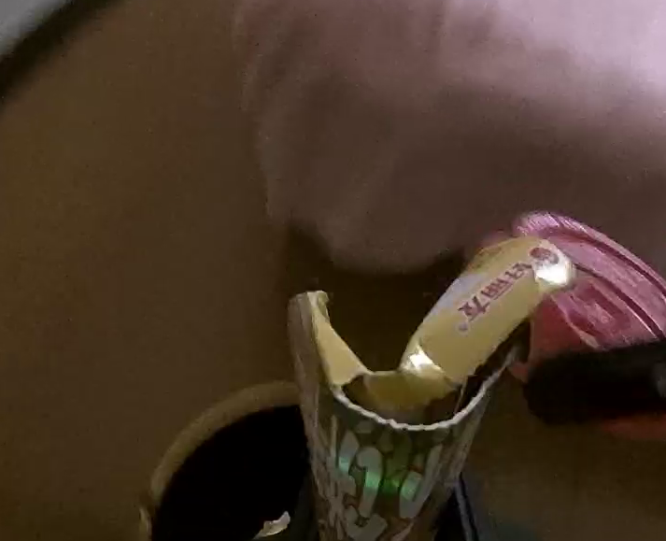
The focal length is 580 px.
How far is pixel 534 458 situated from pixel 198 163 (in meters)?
0.593

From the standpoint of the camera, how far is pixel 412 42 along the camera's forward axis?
40.9 centimetres

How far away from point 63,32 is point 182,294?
644 millimetres

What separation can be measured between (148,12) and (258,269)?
0.636m

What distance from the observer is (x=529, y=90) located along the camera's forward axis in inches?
15.90

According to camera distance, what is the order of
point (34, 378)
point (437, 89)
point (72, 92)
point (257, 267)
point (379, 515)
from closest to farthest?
point (379, 515) < point (437, 89) < point (34, 378) < point (257, 267) < point (72, 92)

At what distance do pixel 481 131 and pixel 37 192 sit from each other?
24.76 inches

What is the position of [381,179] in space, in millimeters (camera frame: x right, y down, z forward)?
(39, -74, 464)

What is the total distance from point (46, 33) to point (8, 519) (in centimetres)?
84.1

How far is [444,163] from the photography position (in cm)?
43.6

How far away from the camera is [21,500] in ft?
1.754

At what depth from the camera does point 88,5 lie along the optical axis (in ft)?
3.245

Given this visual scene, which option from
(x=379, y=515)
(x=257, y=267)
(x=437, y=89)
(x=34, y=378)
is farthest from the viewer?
(x=257, y=267)

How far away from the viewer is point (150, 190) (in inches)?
30.35

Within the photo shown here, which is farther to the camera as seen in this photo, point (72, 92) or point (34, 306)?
point (72, 92)

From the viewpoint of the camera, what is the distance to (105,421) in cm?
59.7

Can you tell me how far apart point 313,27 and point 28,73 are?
2.348 ft

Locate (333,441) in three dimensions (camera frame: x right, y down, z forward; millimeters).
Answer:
(0, 23, 74)

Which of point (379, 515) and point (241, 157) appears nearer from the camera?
point (379, 515)

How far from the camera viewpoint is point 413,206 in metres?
0.468

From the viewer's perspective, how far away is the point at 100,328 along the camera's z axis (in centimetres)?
65.5

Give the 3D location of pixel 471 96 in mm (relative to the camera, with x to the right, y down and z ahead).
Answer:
(100, -132, 408)

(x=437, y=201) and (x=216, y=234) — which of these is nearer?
(x=437, y=201)
